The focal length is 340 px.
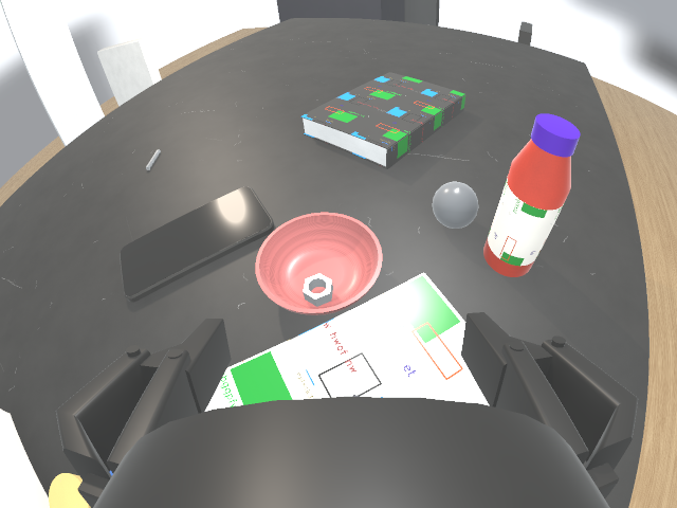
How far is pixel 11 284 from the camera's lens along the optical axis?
28.4cm

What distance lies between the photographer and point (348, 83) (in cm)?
50.2

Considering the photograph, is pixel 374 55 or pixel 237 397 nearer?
pixel 237 397

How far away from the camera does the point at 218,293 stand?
25.7 centimetres

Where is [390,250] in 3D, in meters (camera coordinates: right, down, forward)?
(0.042, -0.003, 0.272)

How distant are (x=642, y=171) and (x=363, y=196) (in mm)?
2615

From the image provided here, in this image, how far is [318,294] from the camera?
0.753 feet

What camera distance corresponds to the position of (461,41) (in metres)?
0.67

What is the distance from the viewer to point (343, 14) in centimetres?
118.9

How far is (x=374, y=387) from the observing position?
16.8 cm

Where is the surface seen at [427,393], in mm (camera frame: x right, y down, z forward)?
(47, 73, 163)

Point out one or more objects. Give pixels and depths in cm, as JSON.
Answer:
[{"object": "ball", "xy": [455, 204], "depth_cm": 25.3}, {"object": "bottle", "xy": [532, 196], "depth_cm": 18.5}, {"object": "bowl", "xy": [315, 253], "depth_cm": 27.0}, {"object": "cylinder", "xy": [66, 492], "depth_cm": 12.7}, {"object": "nut", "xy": [314, 284], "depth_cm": 24.2}, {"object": "book", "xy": [384, 118], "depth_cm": 36.3}]

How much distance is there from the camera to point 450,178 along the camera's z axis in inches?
12.82

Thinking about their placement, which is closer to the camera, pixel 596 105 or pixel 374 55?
pixel 596 105

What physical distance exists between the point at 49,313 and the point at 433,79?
625 millimetres

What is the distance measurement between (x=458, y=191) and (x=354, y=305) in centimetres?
12.1

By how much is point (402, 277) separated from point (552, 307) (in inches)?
4.84

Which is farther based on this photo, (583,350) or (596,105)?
(596,105)
